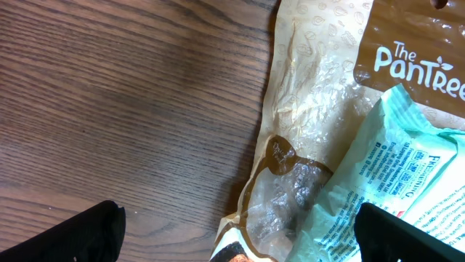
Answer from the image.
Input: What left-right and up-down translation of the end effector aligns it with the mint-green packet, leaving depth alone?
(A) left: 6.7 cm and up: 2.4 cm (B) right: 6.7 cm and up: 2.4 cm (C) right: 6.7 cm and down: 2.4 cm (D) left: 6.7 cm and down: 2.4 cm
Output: B
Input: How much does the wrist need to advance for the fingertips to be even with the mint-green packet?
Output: 0.6 cm
